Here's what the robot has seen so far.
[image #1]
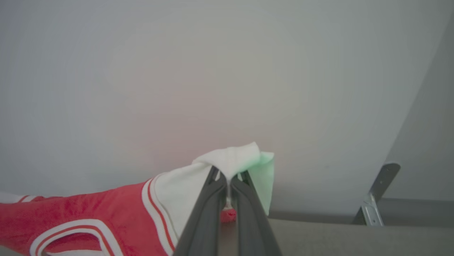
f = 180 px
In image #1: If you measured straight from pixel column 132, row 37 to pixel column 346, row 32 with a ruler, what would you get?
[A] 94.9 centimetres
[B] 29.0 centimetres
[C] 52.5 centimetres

B

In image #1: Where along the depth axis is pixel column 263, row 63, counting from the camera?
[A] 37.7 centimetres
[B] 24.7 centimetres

B

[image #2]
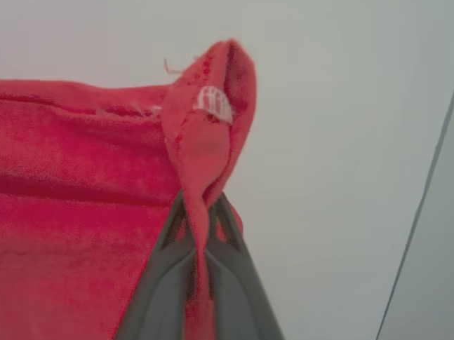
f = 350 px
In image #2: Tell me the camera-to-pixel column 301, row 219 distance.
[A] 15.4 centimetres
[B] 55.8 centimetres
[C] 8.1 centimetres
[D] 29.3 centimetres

D

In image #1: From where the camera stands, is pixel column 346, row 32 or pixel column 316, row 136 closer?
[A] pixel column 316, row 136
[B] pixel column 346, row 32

B

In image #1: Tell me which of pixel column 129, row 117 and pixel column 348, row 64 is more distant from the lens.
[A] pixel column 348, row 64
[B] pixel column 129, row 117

B

